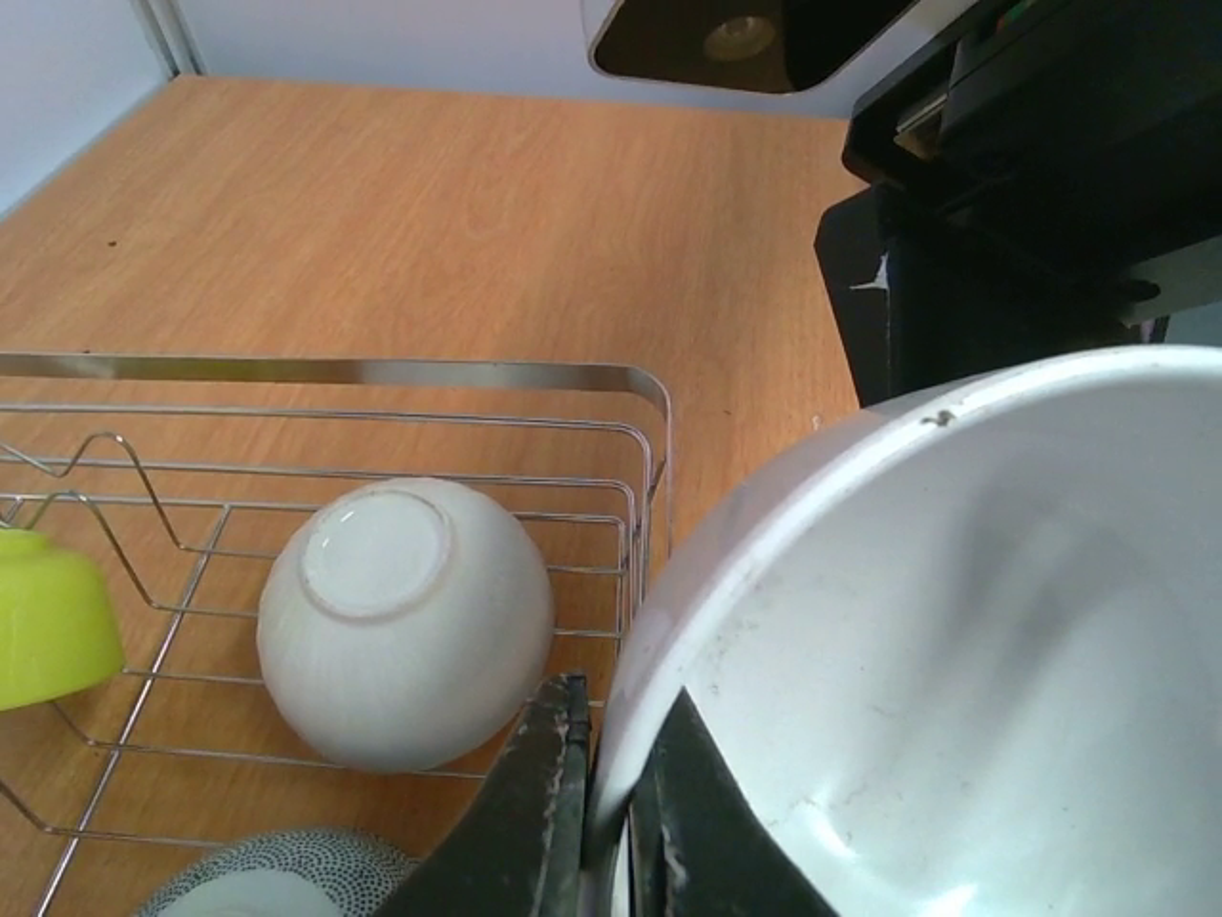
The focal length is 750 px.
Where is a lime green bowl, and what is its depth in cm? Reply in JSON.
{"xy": [62, 648], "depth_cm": 26.0}
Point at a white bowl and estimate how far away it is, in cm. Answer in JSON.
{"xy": [405, 606], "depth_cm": 25.7}
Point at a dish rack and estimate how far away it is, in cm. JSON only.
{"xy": [176, 469], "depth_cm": 40.8}
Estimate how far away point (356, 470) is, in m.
0.403
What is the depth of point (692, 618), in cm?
6.9
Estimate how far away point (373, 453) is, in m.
0.413
